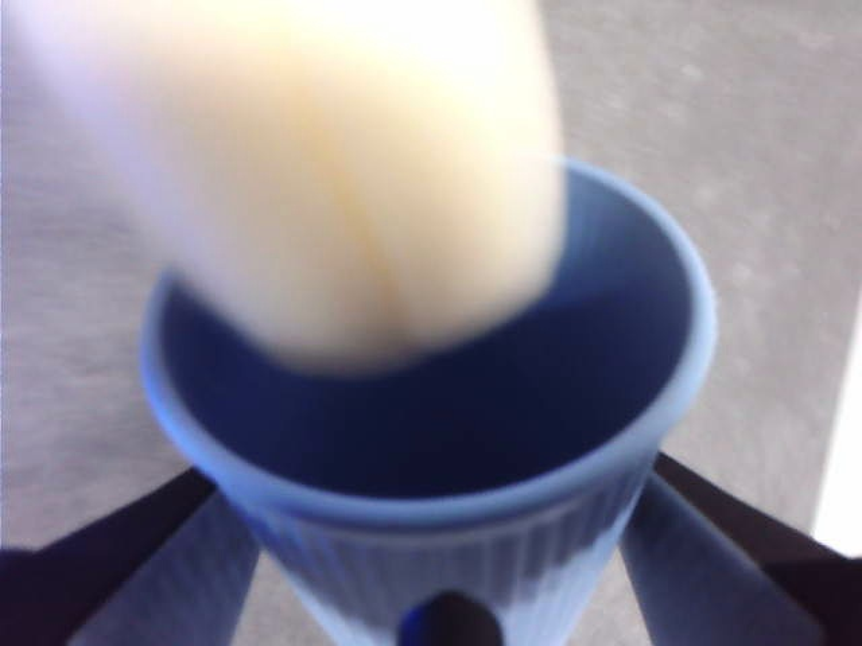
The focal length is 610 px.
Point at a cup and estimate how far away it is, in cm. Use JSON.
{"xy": [477, 471], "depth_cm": 14.9}
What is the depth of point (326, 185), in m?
0.11
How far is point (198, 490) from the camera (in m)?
0.10
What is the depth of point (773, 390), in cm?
53.5
